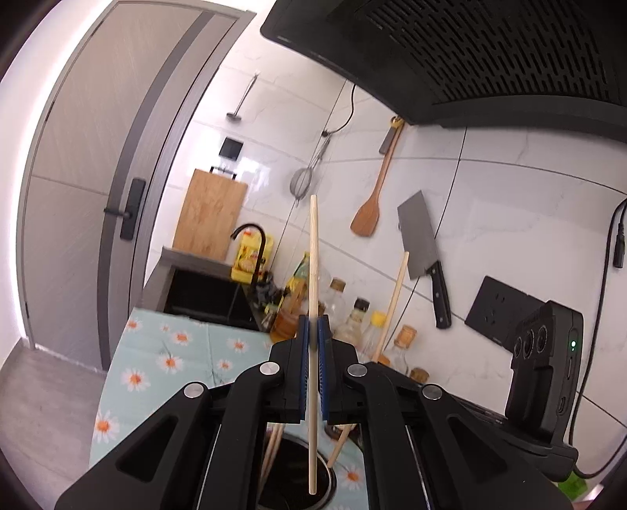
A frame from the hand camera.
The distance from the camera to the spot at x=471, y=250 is 368 mm.
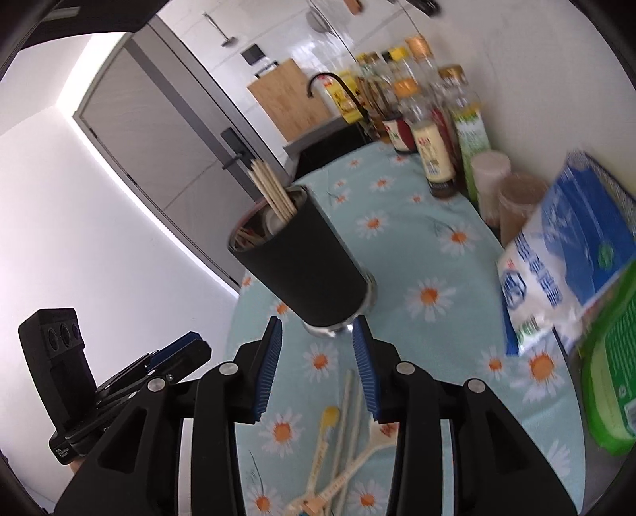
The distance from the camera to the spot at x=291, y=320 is 368 mm.
